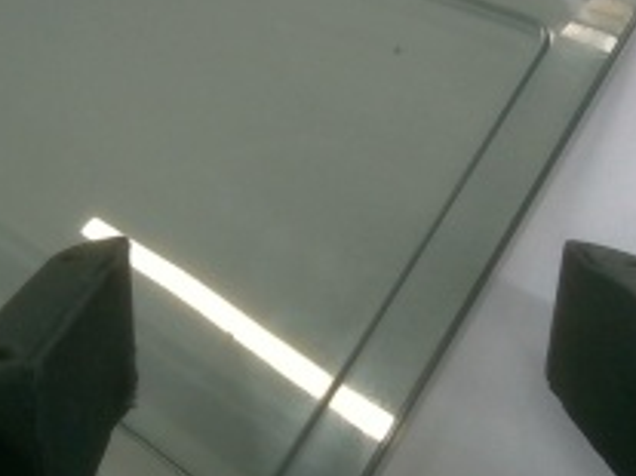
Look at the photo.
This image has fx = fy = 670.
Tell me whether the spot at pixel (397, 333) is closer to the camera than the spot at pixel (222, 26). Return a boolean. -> true
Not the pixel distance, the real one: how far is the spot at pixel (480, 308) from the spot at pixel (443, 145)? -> around 3.4 centimetres
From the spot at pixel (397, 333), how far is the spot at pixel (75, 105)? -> around 9.8 centimetres
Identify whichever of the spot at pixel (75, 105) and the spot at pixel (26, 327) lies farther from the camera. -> the spot at pixel (75, 105)
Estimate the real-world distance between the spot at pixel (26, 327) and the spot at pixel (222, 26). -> around 10.8 centimetres
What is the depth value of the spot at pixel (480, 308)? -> around 12.8 centimetres
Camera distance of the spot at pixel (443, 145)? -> around 13.8 centimetres
